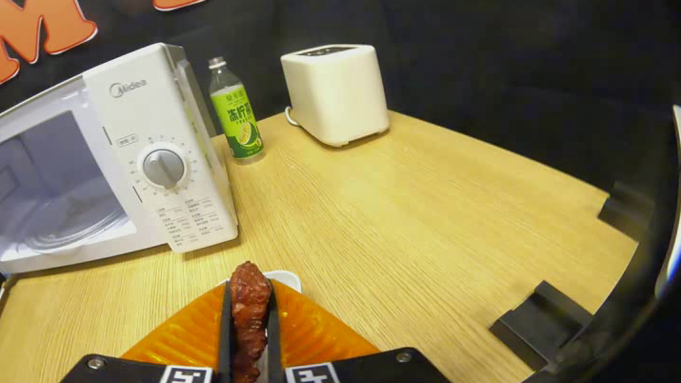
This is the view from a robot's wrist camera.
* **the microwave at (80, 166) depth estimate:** 41.6 centimetres
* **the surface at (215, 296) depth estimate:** 11.7 centimetres
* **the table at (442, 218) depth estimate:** 33.1 centimetres
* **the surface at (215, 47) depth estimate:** 61.9 centimetres
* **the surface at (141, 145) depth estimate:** 22.9 centimetres
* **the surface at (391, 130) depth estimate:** 56.0 centimetres
